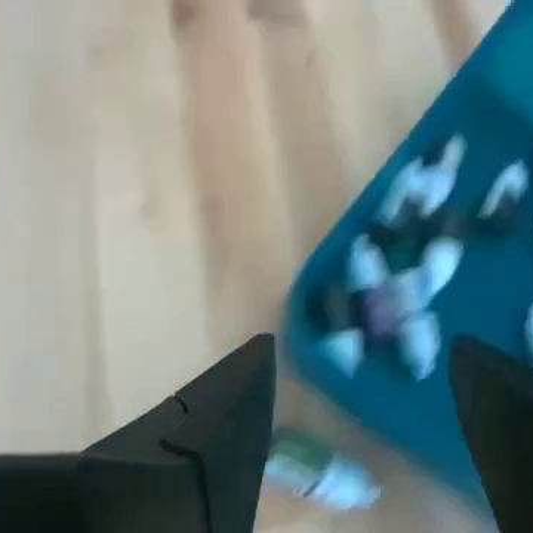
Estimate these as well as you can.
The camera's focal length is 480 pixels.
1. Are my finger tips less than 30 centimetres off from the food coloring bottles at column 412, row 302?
Yep.
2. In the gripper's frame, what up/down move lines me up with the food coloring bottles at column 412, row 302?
Down: 3.4 centimetres.
